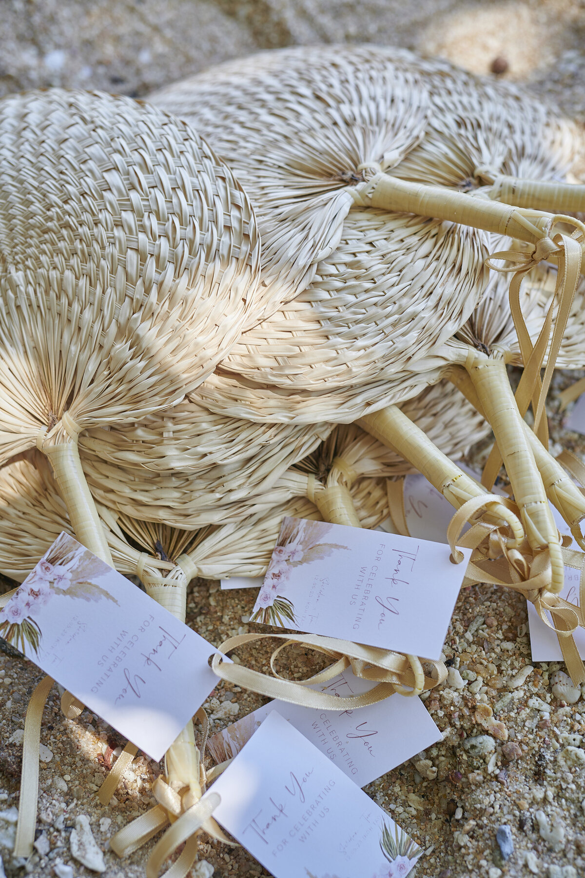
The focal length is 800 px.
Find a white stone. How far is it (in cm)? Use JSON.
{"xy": [86, 846], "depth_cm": 33.7}
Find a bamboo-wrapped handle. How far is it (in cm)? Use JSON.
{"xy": [516, 458], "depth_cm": 36.9}
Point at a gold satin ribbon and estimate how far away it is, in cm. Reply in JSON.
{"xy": [343, 656], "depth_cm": 36.7}
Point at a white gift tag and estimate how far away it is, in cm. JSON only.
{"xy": [345, 729], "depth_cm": 36.5}
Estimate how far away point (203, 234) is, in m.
0.365
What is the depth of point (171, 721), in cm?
33.7
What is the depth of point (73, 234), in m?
0.364
